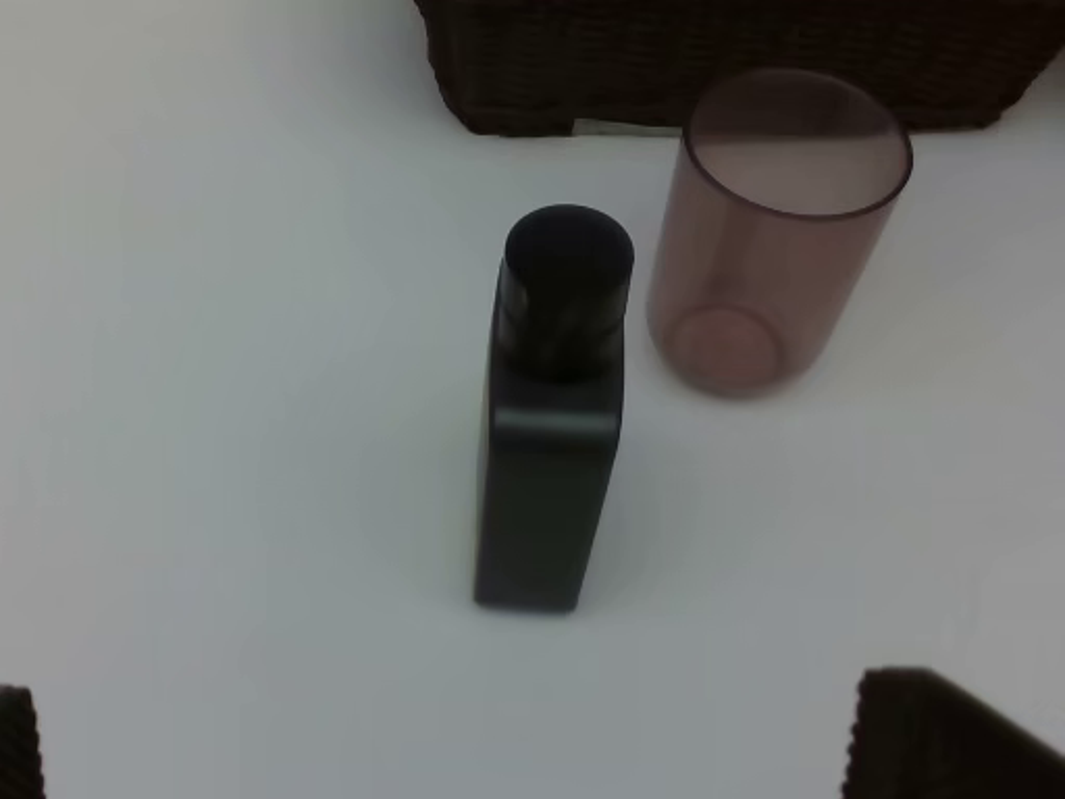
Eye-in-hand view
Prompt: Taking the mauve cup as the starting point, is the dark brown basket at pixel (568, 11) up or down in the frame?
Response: up

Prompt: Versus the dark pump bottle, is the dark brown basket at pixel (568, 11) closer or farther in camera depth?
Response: farther

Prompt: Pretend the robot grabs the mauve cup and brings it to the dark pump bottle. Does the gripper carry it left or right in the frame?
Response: left

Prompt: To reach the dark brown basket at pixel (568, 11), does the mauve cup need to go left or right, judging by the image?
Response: left

